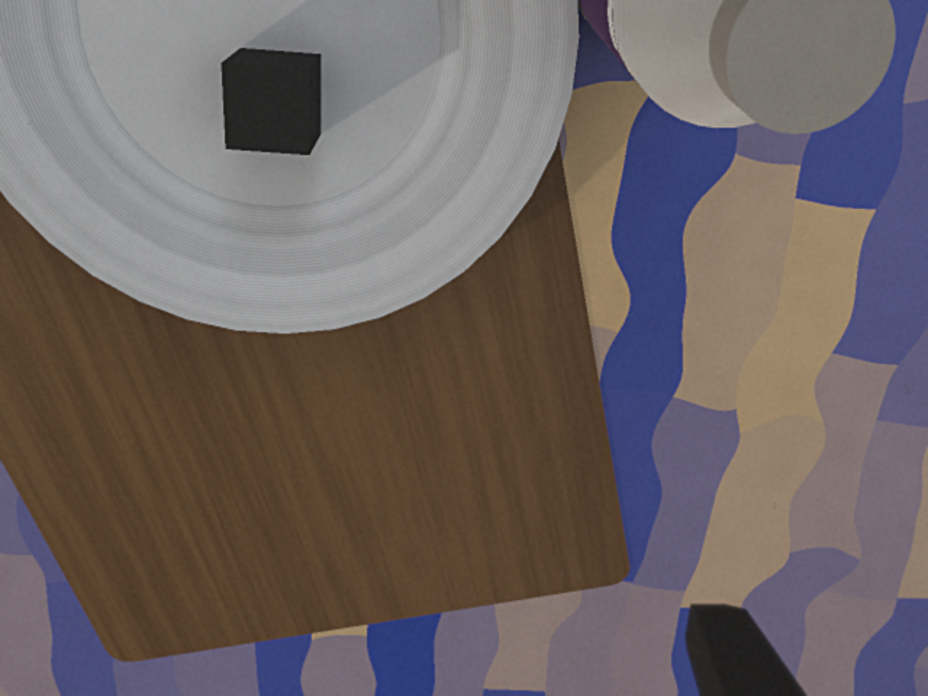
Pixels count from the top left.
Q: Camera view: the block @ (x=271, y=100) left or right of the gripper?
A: left
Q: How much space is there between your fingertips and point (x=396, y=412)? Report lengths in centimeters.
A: 26.6 centimeters
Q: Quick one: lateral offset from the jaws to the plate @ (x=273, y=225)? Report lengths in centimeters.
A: left: 5.2 centimeters
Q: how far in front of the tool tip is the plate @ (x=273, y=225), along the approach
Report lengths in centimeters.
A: 23.2 centimeters
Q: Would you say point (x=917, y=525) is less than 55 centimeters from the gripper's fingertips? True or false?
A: true
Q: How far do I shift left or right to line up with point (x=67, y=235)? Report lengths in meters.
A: left: 0.125 meters
